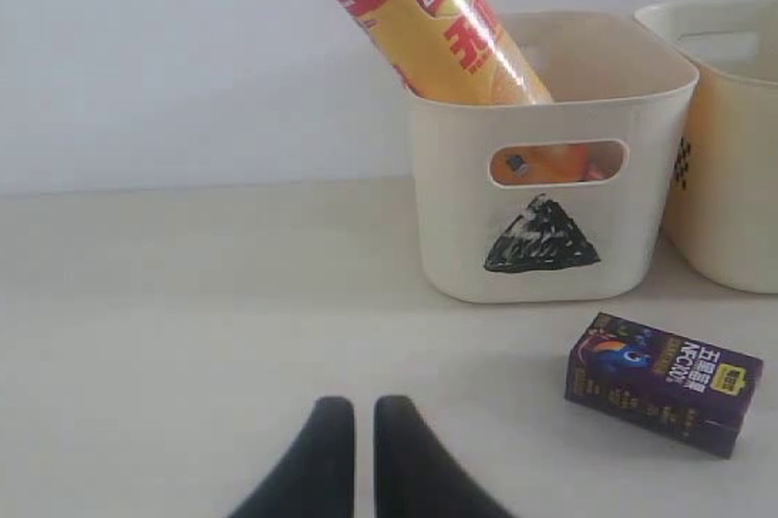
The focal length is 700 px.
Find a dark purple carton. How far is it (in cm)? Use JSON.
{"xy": [664, 382], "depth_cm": 35.9}
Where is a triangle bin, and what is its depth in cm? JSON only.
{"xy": [455, 188], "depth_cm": 43.7}
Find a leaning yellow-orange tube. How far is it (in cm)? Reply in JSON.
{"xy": [448, 39], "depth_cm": 42.1}
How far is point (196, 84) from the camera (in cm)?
66.1
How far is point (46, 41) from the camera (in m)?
0.65
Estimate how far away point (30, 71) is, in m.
0.66
